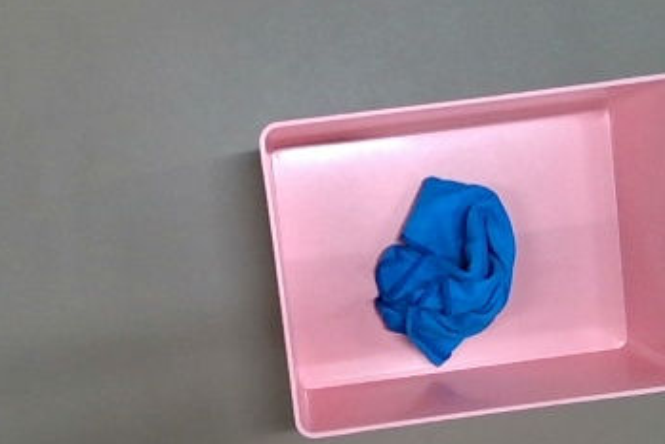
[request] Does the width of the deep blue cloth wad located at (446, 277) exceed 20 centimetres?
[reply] no
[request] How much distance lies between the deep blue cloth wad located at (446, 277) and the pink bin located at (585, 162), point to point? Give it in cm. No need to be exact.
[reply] 17 centimetres
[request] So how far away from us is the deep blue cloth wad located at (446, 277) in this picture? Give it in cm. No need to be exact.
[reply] 61 centimetres
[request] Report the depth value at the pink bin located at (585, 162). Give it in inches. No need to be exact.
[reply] 25 inches
